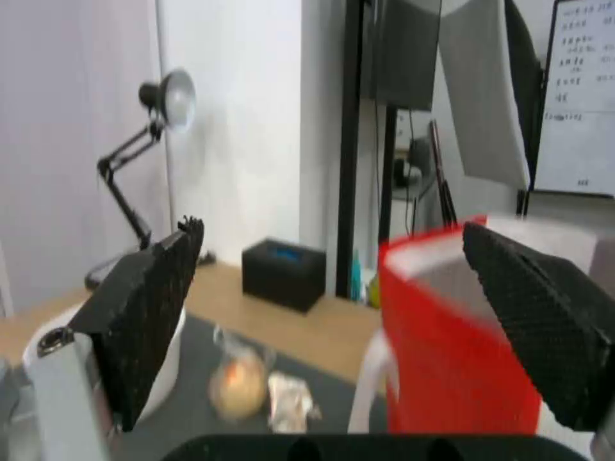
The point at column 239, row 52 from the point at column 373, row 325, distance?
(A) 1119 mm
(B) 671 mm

(B)

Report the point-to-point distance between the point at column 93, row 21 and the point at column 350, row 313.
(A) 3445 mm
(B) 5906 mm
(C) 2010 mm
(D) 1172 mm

(D)

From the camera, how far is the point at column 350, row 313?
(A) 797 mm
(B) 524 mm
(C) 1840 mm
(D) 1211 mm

(A)

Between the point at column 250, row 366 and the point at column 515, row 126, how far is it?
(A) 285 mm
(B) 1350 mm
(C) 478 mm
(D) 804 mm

(B)

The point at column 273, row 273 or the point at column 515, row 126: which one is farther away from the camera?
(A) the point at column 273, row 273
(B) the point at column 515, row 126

(B)

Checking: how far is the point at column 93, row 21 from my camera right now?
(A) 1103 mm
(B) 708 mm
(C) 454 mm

(A)

